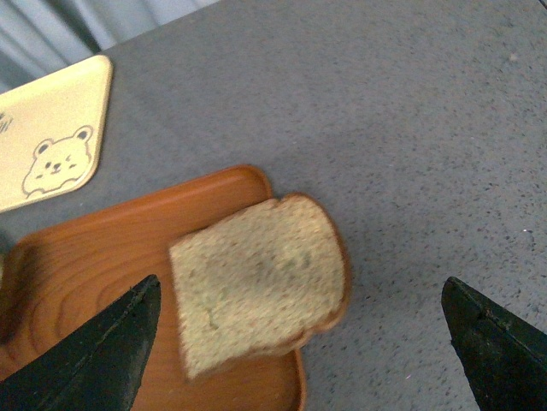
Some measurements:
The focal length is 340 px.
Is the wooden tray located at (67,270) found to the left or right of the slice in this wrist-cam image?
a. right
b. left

b. left

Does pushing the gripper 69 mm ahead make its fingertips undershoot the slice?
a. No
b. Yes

b. Yes

